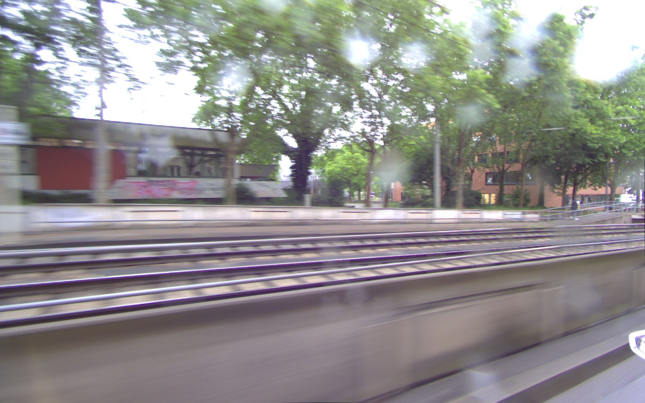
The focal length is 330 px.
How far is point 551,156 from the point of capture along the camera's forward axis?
33.3m

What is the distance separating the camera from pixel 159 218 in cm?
1141

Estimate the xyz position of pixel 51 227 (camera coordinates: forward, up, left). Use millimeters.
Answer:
(9874, -666, 8149)

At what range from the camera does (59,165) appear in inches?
810

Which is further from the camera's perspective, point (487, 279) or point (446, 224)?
point (446, 224)

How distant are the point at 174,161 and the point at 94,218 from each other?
20.4 meters

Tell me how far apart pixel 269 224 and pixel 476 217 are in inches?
525

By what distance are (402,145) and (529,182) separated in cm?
2613

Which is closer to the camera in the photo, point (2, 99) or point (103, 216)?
point (103, 216)

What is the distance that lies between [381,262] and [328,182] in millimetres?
25101

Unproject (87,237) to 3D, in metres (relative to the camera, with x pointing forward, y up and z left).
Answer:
(10.00, -0.99, 7.18)

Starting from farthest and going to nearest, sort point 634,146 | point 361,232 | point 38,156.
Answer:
1. point 634,146
2. point 38,156
3. point 361,232

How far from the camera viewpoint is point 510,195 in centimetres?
4446

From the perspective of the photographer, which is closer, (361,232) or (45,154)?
(361,232)

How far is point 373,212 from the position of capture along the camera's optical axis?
16283 mm

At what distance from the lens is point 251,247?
1005 cm

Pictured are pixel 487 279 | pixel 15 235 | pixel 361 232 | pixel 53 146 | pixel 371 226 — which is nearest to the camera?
pixel 487 279

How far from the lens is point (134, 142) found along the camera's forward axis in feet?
71.5

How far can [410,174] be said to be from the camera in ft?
123

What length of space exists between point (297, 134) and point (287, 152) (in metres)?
3.32

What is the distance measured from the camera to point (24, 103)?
14.3 metres

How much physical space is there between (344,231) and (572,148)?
31190 millimetres

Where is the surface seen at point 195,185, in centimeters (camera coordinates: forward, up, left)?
(2305, 123, 905)
